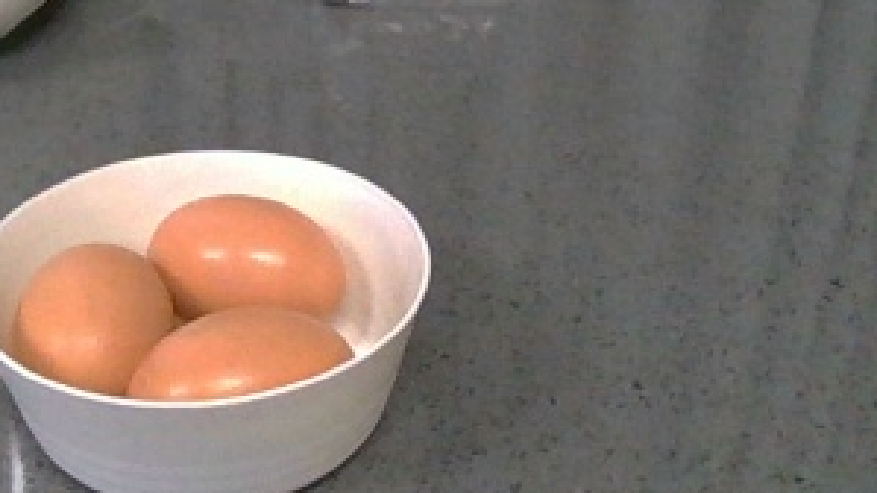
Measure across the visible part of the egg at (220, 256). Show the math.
Real span ≈ 5.5 cm
Edge pixels: (145, 256), (344, 256)
Span in pixels = 344 - 145 = 199 px
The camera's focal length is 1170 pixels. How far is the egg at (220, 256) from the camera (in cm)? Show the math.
Distance = focal length * real span / span in pixels = 1170 * 5.5 / 199 = 32.3 cm
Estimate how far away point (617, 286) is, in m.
0.37
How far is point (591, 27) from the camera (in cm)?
56.2
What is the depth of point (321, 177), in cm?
33.6
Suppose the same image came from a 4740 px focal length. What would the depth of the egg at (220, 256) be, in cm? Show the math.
Distance = focal length * real span / span in pixels = 4740 * 5.5 / 199 = 131.0 cm
